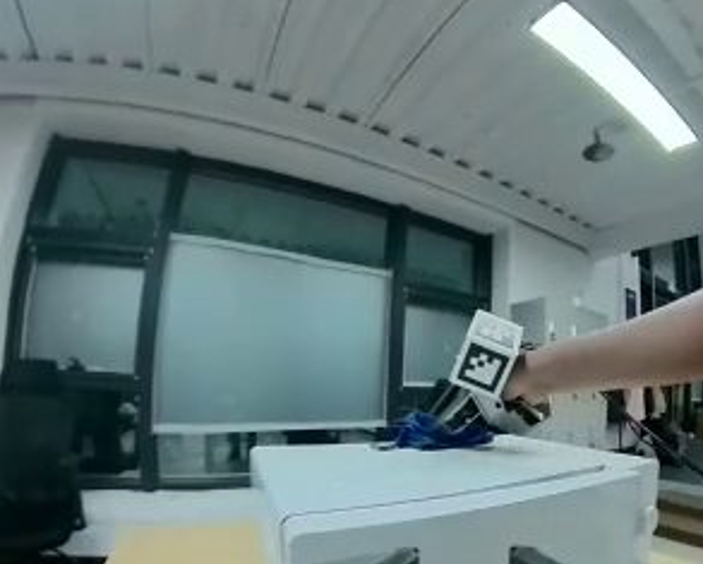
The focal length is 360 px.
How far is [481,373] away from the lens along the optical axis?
15.83 inches

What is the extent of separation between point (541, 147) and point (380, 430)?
2.605 m

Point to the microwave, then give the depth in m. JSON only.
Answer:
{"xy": [449, 526], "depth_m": 0.209}

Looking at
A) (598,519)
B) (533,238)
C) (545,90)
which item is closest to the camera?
(598,519)

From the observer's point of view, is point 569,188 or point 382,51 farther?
point 569,188

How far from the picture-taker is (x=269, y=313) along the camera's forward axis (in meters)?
2.752

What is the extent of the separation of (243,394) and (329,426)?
677 millimetres

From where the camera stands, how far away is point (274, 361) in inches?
105.44

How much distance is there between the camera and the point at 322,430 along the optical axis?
2.675m

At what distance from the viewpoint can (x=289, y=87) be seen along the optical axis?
2483 millimetres

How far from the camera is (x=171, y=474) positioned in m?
2.298

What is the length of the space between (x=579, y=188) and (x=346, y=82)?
217.8cm

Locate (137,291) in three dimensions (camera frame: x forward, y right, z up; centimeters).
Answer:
(247.8, -144.3, -1.4)

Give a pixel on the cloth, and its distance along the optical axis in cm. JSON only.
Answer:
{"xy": [445, 435], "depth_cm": 46.8}

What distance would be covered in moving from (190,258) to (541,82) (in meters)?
2.552

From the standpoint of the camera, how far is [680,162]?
2161 millimetres

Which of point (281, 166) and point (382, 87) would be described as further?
point (281, 166)

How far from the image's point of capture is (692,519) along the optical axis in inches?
61.24

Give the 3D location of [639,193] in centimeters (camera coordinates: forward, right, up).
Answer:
(273.2, 255.2, 98.4)
